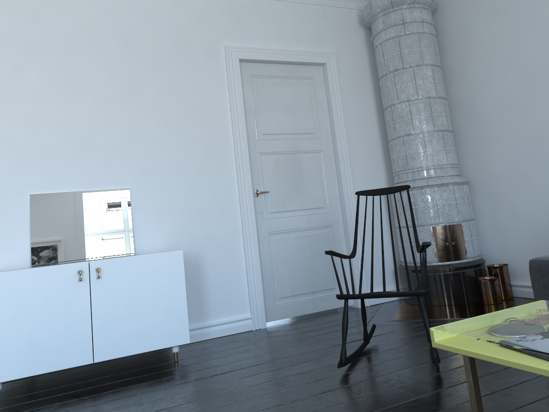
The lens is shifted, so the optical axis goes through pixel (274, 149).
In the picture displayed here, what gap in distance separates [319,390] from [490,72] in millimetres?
3157

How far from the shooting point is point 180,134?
3.96 m

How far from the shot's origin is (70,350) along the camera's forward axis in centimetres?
285

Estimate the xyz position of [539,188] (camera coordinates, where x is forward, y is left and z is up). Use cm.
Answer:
(382, -214, -31)

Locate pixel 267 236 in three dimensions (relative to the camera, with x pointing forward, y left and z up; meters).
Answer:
(4.17, 0.06, -0.76)

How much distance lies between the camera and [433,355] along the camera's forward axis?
95.6 inches

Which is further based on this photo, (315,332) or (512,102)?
(512,102)

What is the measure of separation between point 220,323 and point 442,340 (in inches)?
96.3

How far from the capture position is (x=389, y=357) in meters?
2.73

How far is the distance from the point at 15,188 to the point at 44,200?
8.4 inches

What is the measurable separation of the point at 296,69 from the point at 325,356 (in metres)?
2.68

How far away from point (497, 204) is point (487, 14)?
169 cm

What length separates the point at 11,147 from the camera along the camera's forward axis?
3.43m

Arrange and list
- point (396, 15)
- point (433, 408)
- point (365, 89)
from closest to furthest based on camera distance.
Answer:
point (433, 408) < point (396, 15) < point (365, 89)

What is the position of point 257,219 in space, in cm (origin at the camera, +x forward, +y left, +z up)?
(416, 15, -61)

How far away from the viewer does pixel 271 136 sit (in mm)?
4377

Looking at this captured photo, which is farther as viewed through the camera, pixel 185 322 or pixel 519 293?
pixel 519 293

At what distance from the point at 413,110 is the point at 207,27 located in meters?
2.03

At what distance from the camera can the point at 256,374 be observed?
269cm

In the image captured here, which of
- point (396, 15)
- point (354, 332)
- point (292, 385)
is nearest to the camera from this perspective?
point (292, 385)

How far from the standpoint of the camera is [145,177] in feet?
12.4

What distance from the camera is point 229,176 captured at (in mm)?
4073

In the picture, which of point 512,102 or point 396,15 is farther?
point 396,15
